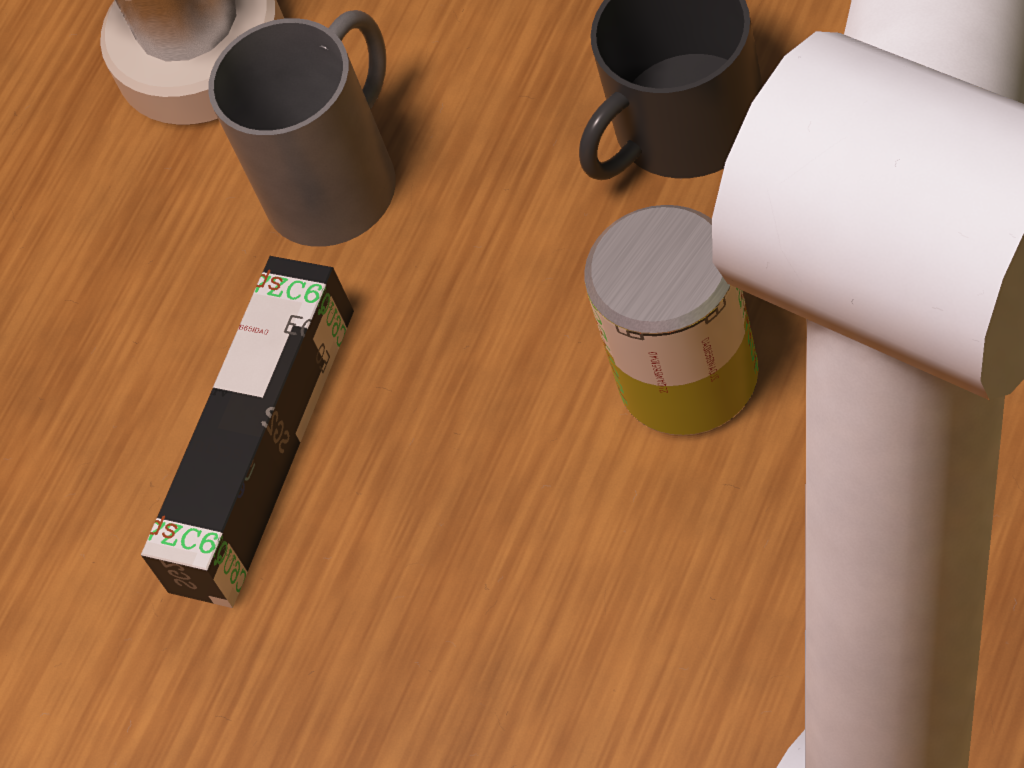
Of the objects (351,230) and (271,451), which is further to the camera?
(351,230)

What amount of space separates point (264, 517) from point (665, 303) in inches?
9.96

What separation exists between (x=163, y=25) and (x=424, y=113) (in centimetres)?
15.5

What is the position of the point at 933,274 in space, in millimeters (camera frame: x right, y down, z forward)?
(116, -30, 690)

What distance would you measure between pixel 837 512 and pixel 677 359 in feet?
1.37

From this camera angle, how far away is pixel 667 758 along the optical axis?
1204mm

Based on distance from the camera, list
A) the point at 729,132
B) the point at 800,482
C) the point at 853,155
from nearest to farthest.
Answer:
the point at 853,155 → the point at 800,482 → the point at 729,132

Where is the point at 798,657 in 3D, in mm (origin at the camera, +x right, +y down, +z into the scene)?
(139, 133, 1217)

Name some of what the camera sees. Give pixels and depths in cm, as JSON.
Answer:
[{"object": "box", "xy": [249, 432], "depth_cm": 129.0}]

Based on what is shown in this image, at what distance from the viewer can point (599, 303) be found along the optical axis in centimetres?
121.3

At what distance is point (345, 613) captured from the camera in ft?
4.19

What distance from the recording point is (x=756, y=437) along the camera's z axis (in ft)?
4.21

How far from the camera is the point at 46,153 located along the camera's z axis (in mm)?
1472

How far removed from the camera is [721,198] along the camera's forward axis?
72.1 cm

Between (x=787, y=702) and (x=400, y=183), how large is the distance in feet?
1.27

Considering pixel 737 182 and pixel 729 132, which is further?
pixel 729 132

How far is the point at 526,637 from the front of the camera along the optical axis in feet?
4.11

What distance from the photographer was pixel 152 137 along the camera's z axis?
4.796 ft
